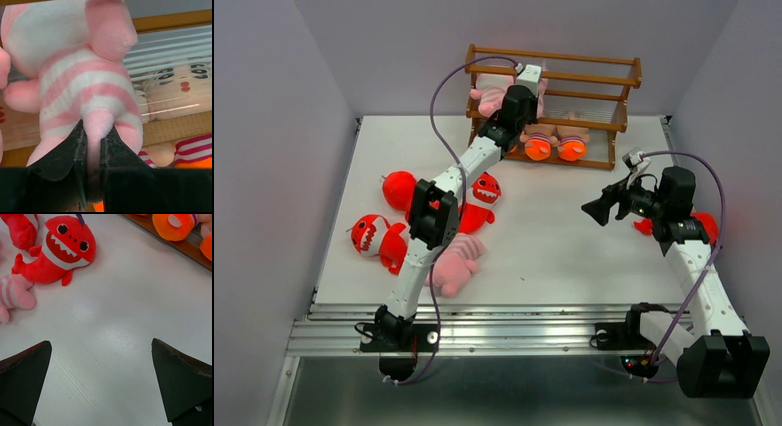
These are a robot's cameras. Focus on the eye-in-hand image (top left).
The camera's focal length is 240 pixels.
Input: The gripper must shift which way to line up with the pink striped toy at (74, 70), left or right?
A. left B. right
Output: A.
